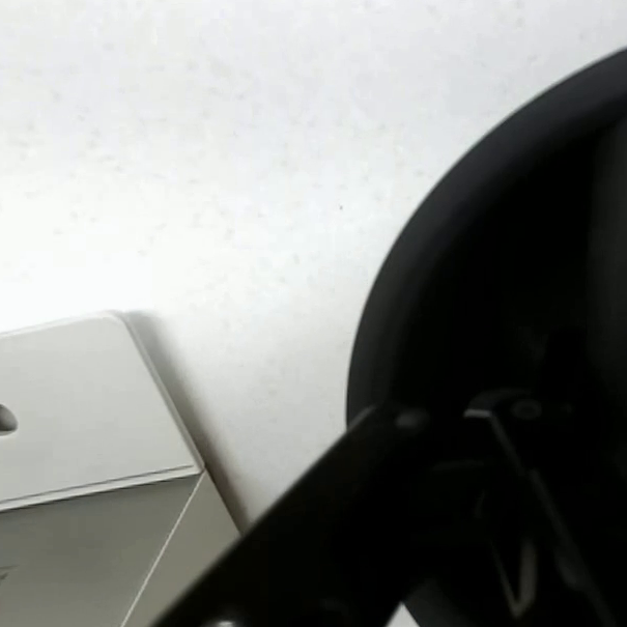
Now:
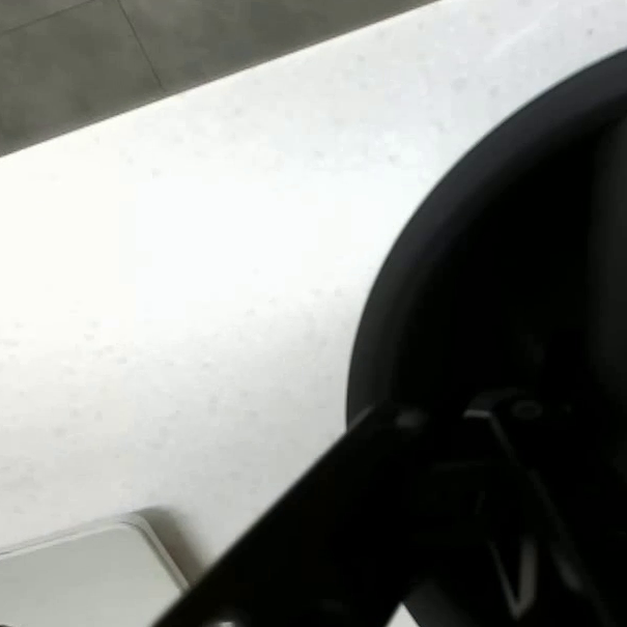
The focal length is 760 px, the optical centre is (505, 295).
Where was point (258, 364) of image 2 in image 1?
[238, 181]
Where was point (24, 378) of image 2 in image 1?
[32, 175]
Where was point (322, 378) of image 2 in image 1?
[294, 200]
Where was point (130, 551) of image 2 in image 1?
[113, 342]
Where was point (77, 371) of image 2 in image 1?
[79, 173]
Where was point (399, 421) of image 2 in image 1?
on the gripper
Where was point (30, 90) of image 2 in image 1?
out of view
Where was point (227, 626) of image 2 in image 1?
on the gripper
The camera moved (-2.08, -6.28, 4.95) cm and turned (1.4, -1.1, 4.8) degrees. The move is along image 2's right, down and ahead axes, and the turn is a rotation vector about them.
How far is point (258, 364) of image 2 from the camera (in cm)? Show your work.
Match in image 1: (238, 181)
Lens distortion: small
Without the rotation = (238, 181) rotated by (-1.4, 1.1, -4.8) degrees = (247, 222)
Shift in y = 222 - 364 = -142 px
Pixels from centre = 222 - 295 = -73 px
Depth = (focal length · move down - pixels from centre · move ahead) / shift = (760 · (-6.28) - (-73) · 4.95) / (-142) = (-4772.8 - (-361.35)) / (-142) = -4411.45 / (-142) = 31.1 cm
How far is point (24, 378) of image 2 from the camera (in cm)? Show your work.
Match in image 1: (32, 175)
Lens distortion: small
Without the rotation = (32, 175) rotated by (-1.4, 1.1, -4.8) degrees = (46, 234)
Shift in y = 234 - 378 = -144 px
Pixels from centre = 234 - 295 = -61 px
Depth = (focal length · move down - pixels from centre · move ahead) / shift = (760 · (-6.28) - (-61) · 4.95) / (-144) = (-4772.8 - (-301.95)) / (-144) = -4470.85 / (-144) = 31.0 cm
